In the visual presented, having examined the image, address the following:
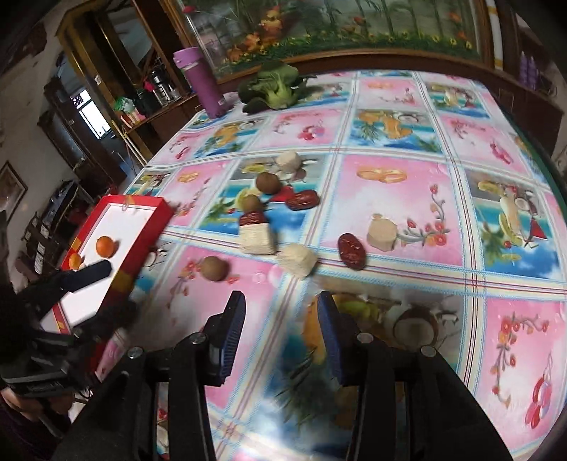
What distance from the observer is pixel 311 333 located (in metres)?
0.135

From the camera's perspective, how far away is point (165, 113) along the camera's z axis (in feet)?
3.960

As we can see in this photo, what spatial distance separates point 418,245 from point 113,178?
3898 millimetres

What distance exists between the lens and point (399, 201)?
0.172 metres

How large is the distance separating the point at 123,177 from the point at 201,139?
3.513 metres

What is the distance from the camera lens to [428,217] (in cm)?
15.4

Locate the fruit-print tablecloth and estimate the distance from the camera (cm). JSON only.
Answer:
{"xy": [390, 199], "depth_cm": 17.6}

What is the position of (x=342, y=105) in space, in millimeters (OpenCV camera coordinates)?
(105, -228, 311)

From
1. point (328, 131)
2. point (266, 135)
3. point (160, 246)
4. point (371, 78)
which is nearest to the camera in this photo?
point (160, 246)

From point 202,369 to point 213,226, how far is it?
180 mm

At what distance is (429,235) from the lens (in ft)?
0.475

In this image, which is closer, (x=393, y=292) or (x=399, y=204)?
(x=393, y=292)

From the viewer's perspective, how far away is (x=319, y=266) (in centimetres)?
16.3

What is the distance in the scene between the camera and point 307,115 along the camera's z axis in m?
0.320

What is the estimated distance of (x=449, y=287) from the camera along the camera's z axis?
0.118 meters

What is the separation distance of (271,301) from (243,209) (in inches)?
3.73

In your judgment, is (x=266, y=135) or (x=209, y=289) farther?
(x=266, y=135)

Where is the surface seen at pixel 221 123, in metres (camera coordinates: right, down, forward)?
(-0.133, -0.261, 0.427)
